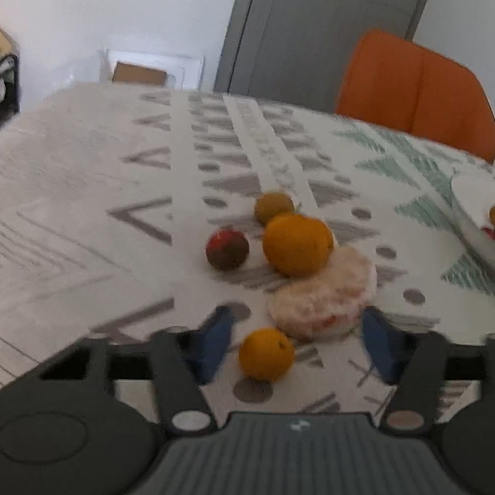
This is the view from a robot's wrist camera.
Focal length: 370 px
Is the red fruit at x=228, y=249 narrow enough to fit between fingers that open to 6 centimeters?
Yes
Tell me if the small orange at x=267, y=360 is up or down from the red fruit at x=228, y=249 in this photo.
down
